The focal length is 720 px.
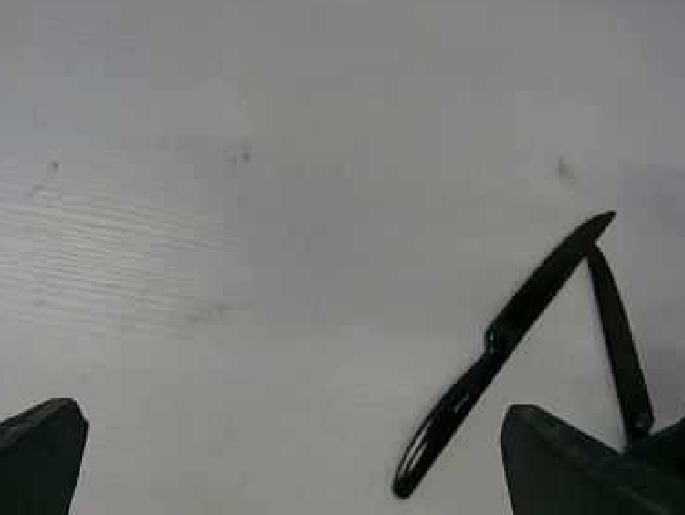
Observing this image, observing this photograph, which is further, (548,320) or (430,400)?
(548,320)

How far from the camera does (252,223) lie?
371 millimetres

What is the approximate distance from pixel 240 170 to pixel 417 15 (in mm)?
146

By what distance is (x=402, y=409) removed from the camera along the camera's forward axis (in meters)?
0.368

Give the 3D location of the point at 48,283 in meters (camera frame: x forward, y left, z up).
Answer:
(0.334, 0.140, -0.013)

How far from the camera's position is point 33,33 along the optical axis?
0.363 m

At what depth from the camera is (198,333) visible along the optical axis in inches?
13.71

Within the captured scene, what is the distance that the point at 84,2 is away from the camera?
1.231ft

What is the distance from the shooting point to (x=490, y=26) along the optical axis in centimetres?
44.5

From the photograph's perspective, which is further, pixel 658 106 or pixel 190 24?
pixel 658 106

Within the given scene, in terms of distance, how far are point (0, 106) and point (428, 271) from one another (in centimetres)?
23.2

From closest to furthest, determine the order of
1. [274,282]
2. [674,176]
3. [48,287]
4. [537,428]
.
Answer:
[537,428], [48,287], [274,282], [674,176]

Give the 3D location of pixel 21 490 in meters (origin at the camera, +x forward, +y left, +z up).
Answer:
(0.115, 0.054, -0.039)

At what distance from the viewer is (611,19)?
1.556 feet

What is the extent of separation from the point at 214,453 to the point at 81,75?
20.0 cm

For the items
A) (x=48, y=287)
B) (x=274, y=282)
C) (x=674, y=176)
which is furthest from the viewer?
(x=674, y=176)

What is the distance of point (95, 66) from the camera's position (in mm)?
368

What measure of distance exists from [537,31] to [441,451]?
0.861 feet

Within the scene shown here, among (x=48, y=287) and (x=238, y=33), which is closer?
(x=48, y=287)

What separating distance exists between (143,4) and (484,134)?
200 mm

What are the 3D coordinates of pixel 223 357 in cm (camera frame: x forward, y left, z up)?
(34.9, 5.9, -4.9)

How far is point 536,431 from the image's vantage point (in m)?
0.128

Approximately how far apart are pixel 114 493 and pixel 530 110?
317 mm
